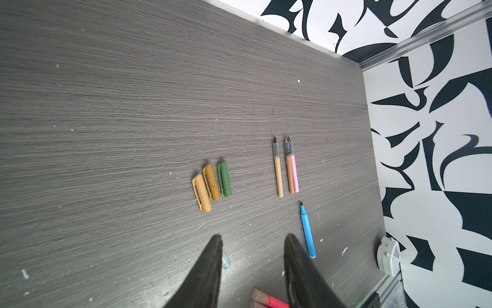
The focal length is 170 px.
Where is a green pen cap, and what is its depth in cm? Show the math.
Pixel: (223, 170)
Edges: (221, 162), (227, 196)
Size in pixels = sqrt((227 - 221)^2 + (196 - 162)^2) = 35 px
Physical size ≈ 5.7 cm
Depth = focal length * physical size / size in pixels = 170 * 5.7 / 35 = 27.7 cm
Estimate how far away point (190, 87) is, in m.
0.294
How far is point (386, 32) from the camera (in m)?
0.548
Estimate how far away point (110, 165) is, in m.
0.225
